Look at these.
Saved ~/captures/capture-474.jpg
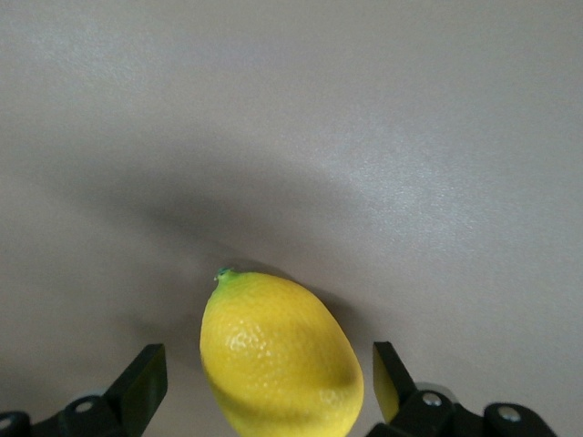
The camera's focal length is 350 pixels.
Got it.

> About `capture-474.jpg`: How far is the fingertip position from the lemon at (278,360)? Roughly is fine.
3 cm.
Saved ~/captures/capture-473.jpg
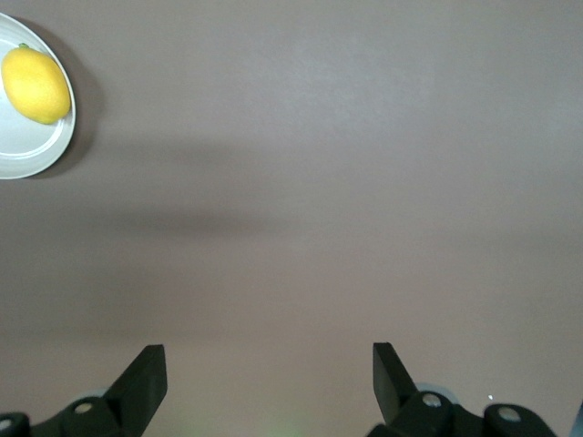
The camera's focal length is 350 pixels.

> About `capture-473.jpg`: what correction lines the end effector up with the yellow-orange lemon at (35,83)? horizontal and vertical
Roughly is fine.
28 cm left, 19 cm up.
